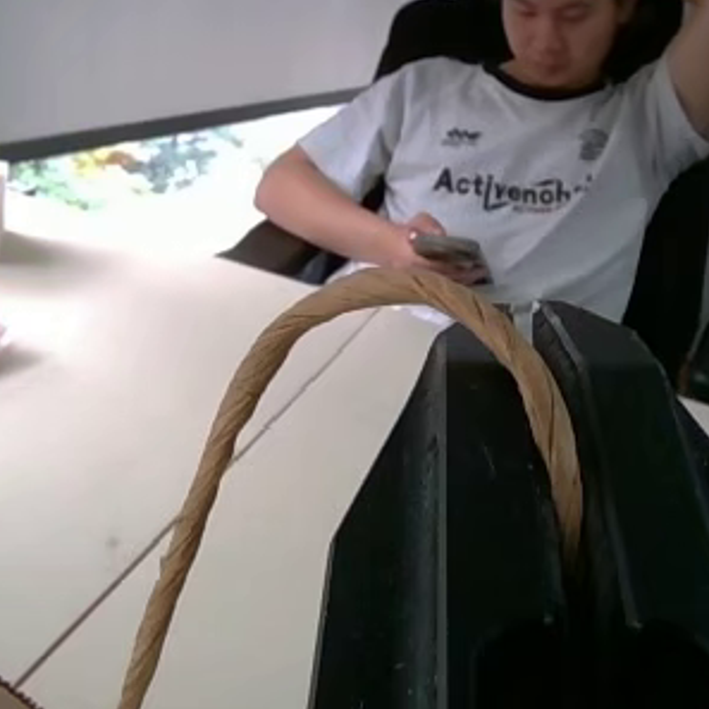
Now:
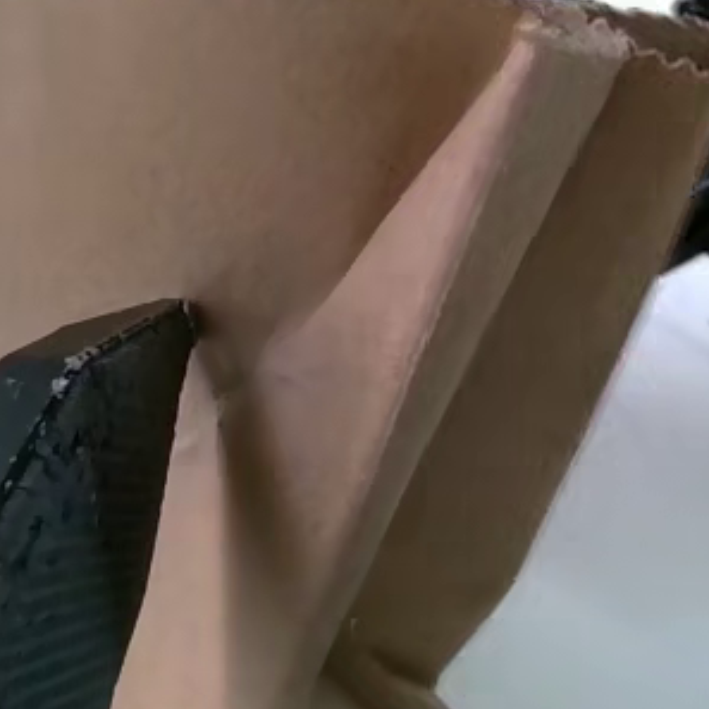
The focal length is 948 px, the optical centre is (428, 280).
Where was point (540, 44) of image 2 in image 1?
moved
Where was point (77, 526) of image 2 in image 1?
on the gripper
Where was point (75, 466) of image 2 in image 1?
on the gripper
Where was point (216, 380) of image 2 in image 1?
out of view
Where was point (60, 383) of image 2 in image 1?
on the gripper
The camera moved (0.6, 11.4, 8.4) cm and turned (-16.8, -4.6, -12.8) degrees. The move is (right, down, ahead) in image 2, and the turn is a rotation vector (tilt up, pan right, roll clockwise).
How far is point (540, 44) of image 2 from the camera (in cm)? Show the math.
Match in image 1: it moved, so can't triangulate
Depth ~ 6.9 cm
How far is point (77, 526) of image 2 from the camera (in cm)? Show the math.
Match in image 1: it moves with the camera, so can't triangulate
Depth ~ 7.0 cm
